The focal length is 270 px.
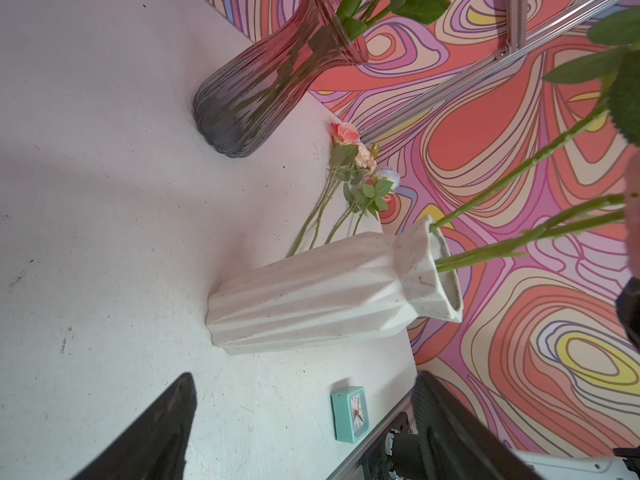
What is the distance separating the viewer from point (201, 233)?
1.026 feet

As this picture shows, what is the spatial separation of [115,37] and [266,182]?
24.2 centimetres

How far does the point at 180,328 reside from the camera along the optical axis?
264mm

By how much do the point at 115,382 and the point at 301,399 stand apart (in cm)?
23.4

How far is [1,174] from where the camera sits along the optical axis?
18.7 cm

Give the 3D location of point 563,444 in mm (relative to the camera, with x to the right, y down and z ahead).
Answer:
(517, 408, 610)

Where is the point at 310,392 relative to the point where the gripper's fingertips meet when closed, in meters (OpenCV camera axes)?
(-0.009, 0.156, 0.296)

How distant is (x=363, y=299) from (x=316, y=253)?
59mm

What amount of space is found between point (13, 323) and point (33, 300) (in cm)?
1.7

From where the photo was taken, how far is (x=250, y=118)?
0.33m

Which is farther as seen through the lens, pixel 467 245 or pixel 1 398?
pixel 467 245

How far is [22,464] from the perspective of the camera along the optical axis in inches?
6.41

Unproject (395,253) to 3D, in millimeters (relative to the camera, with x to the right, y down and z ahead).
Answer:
(51, 9, 189)

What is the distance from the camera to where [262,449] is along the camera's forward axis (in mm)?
304

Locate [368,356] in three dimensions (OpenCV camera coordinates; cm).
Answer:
(9.6, 21.9, 55.1)

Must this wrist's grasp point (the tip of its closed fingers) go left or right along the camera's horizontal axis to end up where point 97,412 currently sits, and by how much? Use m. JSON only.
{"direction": "left", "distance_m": 0.165}

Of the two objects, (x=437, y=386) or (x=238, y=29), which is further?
(x=238, y=29)

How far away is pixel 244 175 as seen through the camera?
39.8cm

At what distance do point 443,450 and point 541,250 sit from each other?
0.75 meters

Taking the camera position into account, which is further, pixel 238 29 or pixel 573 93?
pixel 573 93

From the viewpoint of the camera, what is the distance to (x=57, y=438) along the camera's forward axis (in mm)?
178

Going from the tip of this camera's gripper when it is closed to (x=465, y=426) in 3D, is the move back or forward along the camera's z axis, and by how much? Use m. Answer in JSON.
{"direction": "back", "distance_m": 0.023}

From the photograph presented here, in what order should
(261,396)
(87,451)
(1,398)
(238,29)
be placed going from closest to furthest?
(1,398)
(87,451)
(261,396)
(238,29)

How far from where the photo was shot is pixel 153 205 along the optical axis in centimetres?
27.4

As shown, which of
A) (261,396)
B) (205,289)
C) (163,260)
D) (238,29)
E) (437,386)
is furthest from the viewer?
(238,29)

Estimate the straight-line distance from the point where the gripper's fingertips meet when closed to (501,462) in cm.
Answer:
5.6

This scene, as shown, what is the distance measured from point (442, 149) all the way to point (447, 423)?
2.795 feet
